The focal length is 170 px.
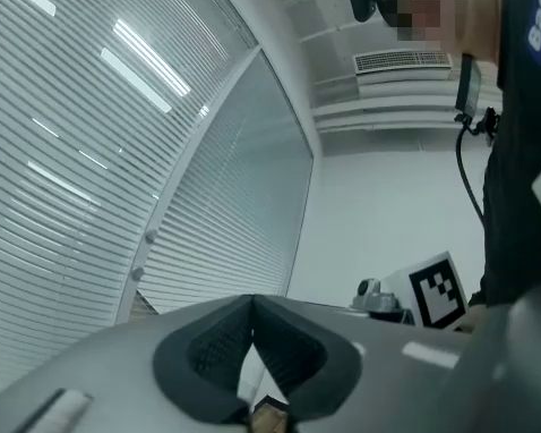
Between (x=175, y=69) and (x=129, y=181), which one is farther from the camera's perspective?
(x=175, y=69)

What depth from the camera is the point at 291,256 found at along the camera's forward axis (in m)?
1.114

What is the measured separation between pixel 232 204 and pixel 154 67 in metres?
0.538

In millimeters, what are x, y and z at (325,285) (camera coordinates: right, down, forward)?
(355, 438, 1040)

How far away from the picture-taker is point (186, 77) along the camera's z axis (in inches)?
16.93

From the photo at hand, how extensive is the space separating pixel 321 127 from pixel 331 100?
37.3 centimetres

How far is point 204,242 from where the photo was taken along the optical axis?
54.3 centimetres

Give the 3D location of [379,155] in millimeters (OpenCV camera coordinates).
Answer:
(1011, -549, 1399)

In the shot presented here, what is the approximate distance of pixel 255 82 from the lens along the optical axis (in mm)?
724

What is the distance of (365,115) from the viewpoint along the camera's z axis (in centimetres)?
128.9

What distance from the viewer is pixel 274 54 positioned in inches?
32.34

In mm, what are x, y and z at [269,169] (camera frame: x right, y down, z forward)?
(-1, -242, 860)

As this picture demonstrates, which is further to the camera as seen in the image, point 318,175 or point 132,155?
point 318,175

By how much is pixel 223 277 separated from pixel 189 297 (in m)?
0.157

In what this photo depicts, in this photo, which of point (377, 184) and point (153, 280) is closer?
point (153, 280)

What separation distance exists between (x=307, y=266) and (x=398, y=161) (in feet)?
4.025

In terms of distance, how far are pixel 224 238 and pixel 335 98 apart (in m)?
1.745

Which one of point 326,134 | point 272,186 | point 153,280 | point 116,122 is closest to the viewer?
point 116,122

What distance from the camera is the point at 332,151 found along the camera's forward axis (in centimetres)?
160.1

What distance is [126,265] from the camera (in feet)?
1.104

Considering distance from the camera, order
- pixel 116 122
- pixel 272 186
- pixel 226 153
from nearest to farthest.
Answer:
pixel 116 122 < pixel 226 153 < pixel 272 186

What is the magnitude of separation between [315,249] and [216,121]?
3.235 ft

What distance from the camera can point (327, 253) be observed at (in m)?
1.136
